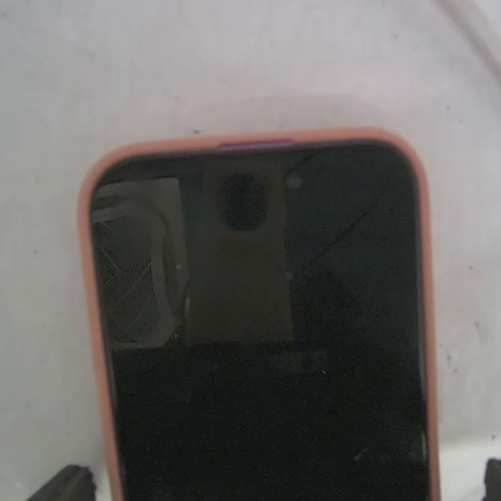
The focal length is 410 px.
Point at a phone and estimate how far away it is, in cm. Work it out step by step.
Location: (219, 459)
Opposite edges: (98, 385), (434, 366)
Apparent size = √((434 - 98)² + (385 - 366)²) = 337 px
Real size ≈ 7.3 cm
Depth = focal length × real size / apparent size = 410 × 7.3 / 337 = 8.9 cm
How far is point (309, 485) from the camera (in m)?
0.092
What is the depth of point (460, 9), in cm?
9.2
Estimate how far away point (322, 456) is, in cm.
9.2
